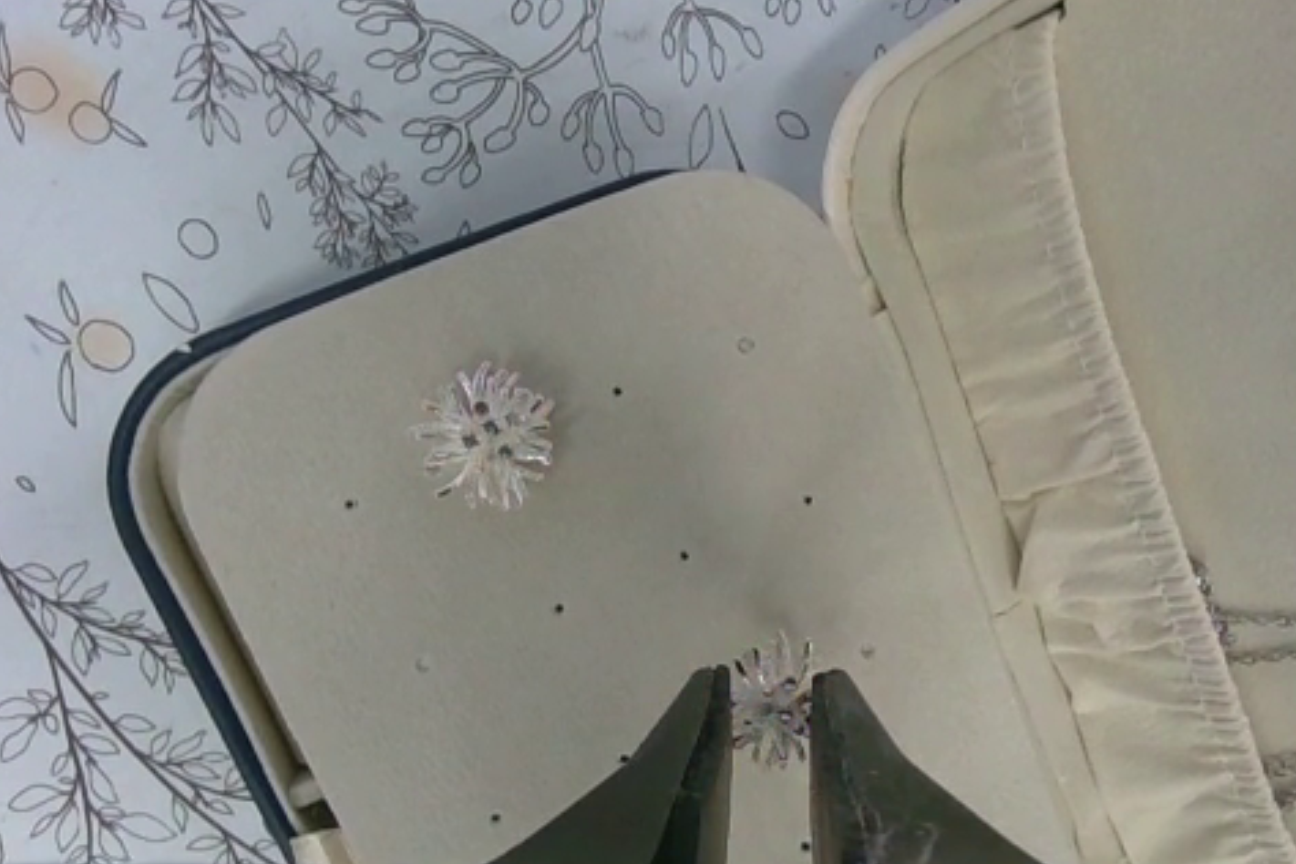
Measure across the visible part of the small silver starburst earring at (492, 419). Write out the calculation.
True size: about 1.9 cm
Endpoints: (463, 494), (511, 372)
Size in pixels = sqrt((511 - 463)^2 + (494 - 372)^2) = 131 px
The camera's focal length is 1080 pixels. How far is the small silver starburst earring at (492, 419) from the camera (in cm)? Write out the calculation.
Distance = focal length * true size / size in pixels = 1080 * 1.9 / 131 = 15.7 cm
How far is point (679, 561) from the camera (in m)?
0.161
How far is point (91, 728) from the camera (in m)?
0.176
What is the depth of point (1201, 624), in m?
0.155
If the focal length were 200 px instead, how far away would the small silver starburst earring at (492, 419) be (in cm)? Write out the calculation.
Distance = focal length * true size / size in pixels = 200 * 1.9 / 131 = 2.9 cm
